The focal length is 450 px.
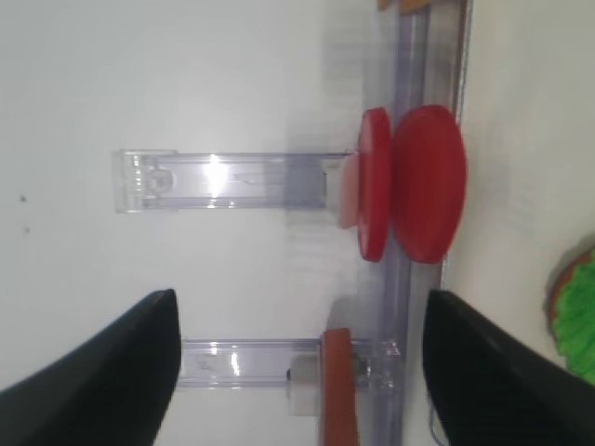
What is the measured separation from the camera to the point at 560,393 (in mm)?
72

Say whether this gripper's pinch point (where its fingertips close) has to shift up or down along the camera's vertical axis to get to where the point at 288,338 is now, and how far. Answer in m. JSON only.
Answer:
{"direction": "down", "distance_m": 0.064}

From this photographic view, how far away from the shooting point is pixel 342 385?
0.226m

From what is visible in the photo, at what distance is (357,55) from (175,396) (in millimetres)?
256

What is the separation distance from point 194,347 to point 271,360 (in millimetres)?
52

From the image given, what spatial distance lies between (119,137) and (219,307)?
0.126 meters

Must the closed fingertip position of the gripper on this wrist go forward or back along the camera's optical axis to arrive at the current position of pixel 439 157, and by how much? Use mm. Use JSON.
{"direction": "forward", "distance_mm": 84}

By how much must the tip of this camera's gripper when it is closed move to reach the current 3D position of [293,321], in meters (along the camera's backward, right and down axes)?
(-0.184, -0.005, 0.052)

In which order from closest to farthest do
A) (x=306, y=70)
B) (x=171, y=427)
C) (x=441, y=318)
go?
(x=441, y=318) → (x=306, y=70) → (x=171, y=427)

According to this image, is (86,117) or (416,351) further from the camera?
(416,351)

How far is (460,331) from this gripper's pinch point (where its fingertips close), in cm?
4.2

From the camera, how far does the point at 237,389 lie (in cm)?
31.6

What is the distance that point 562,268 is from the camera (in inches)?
11.57

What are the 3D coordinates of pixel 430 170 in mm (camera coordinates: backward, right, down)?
(-207, 60, -14)

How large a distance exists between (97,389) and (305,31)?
0.233 metres

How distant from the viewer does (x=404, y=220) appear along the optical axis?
223mm

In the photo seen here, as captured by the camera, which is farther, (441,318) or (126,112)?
(126,112)

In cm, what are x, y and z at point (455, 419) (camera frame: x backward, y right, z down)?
(-10.0, 3.4, 4.7)

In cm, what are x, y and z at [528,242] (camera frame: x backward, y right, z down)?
(-29.1, 14.6, 2.5)

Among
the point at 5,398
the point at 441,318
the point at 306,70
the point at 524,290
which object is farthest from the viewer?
the point at 524,290

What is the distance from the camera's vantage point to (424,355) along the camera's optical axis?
0.118 meters

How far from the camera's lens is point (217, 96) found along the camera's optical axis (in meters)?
0.274

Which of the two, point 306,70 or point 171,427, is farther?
point 171,427

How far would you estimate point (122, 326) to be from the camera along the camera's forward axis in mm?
96

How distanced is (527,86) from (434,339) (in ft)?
0.705

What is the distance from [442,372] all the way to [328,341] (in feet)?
0.503

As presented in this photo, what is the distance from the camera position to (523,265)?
294mm
